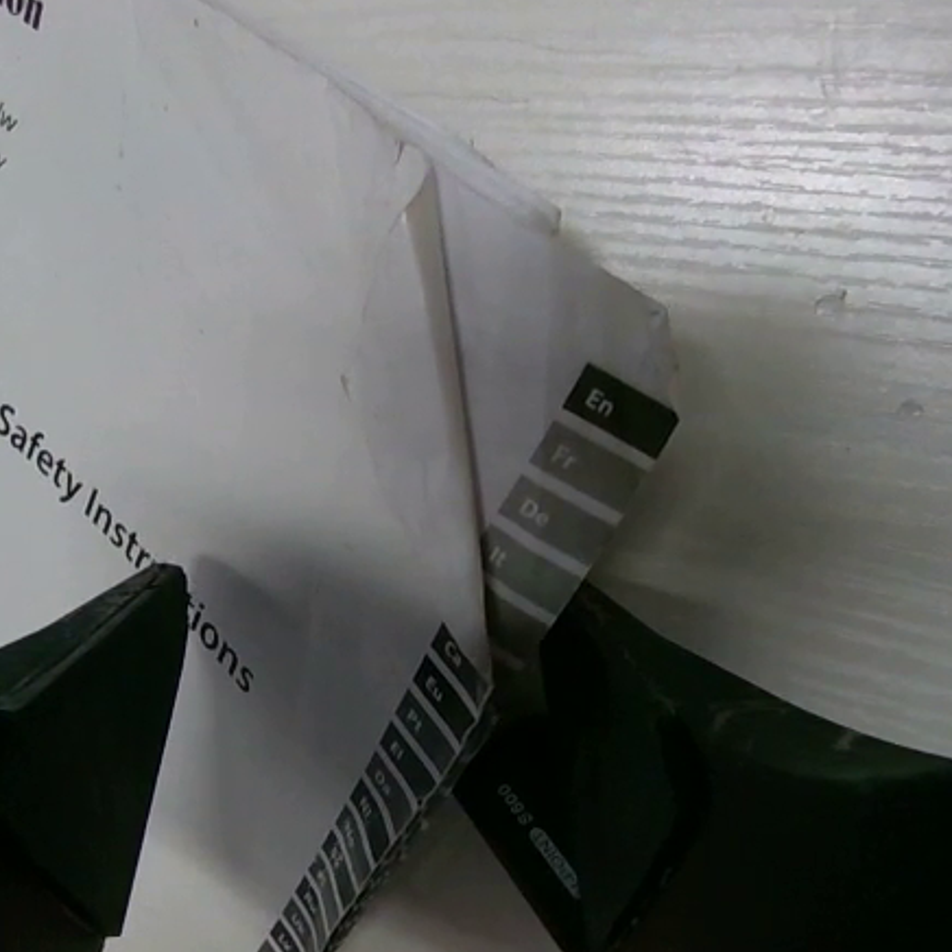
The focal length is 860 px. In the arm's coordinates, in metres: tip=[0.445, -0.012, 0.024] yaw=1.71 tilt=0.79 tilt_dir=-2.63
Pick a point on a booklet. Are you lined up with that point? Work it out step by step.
Booklet: at (103, 287)
Going straight down, the gripper lands at: (358, 587)
Offset right in the picture ≈ -0.063 m
Offset up in the picture ≈ 0.053 m
Picture right, in the arm's axes = (cos(yaw), sin(yaw)) = (cos(1.71), sin(1.71)) = (-0.139, 0.990)
Picture up, in the arm's axes = (-sin(yaw), cos(yaw)) = (-0.990, -0.139)
Move = offset right · picture right + offset up · picture up = -0.063 · (-0.139, 0.990) + 0.053 · (-0.990, -0.139) = (-0.044, -0.070) m
New position = tip + move = (0.445, -0.012) + (-0.044, -0.070) = (0.401, -0.082) m
Distance to move = √((-0.044)² + (-0.070)²) = 0.083 m
Lined up (within 0.02 m)? 0.083 ≥ 0.02, so no
